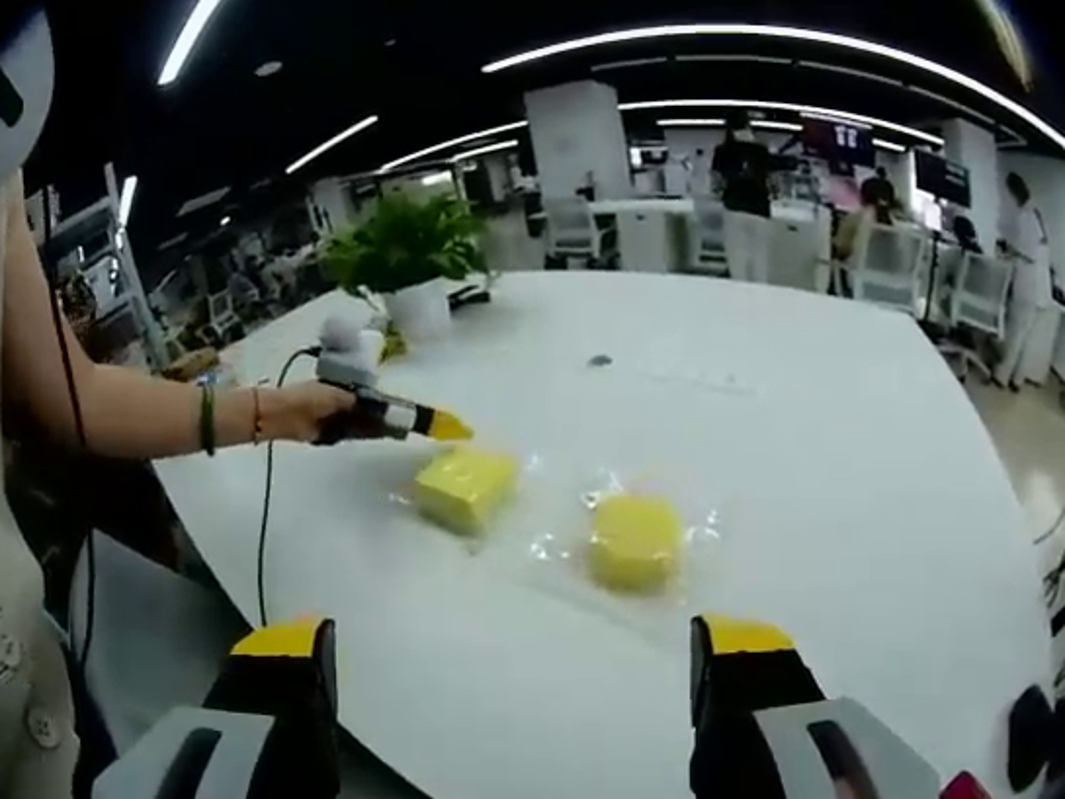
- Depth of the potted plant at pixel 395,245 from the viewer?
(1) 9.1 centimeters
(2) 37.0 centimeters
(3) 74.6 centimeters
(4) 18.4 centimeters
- 3
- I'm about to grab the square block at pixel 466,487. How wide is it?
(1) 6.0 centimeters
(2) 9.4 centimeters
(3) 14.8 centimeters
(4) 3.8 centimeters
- 2
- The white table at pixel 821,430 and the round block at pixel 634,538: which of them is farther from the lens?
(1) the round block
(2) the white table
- 2
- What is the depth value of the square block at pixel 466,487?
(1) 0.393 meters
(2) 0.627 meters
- 1
